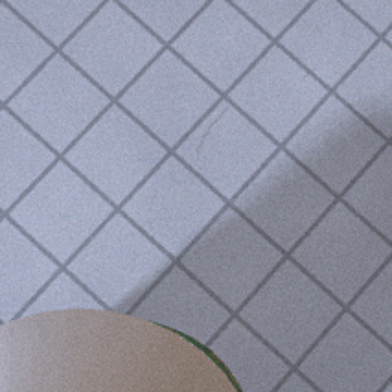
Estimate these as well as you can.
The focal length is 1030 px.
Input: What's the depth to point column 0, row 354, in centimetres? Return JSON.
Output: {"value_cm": 17.0}
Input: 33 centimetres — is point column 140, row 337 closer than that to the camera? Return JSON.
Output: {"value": true}
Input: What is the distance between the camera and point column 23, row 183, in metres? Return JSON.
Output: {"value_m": 0.295}
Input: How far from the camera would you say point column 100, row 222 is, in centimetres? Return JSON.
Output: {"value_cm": 29.3}
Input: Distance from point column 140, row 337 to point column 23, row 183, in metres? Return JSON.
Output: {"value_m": 0.131}
